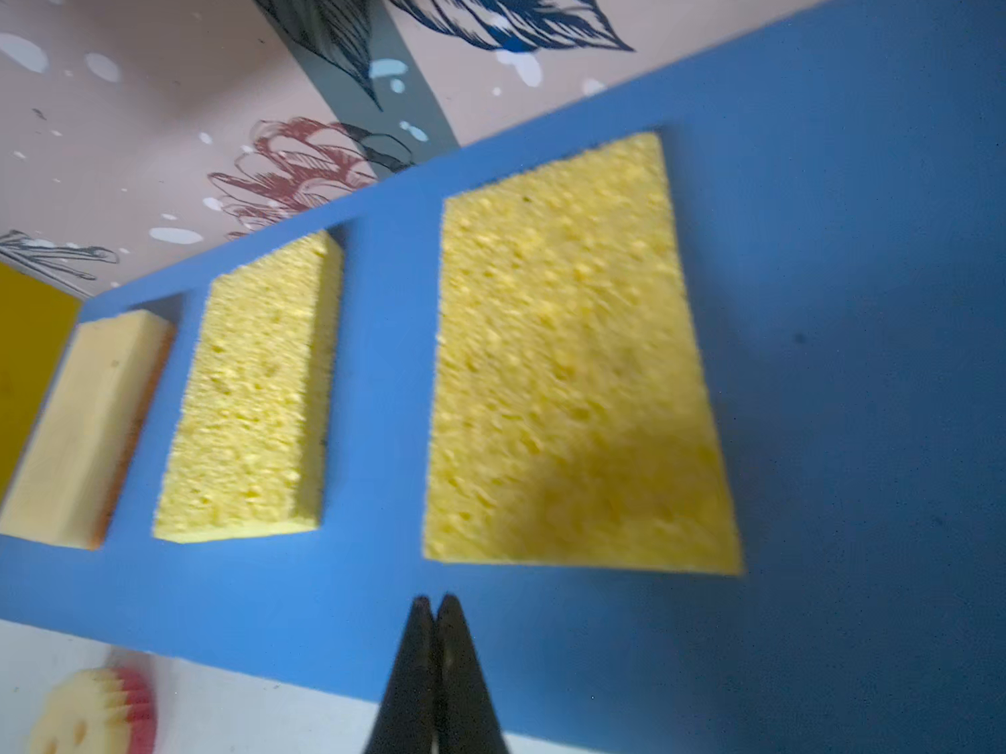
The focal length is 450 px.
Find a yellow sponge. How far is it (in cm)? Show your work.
Pixel: (574, 447)
Opposite edges: (582, 565), (600, 148)
Apparent size = sqrt((600 - 582)**2 + (565 - 148)**2) = 417 px
Real size ~ 12.0 cm
Distance from the camera = focal length * real size / apparent size = 450 * 12.0 / 417 = 12.9 cm
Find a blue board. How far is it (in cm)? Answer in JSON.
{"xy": [873, 137], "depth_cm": 12.4}
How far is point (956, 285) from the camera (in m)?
0.104
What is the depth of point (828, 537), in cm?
9.9
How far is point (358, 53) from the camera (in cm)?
33.9
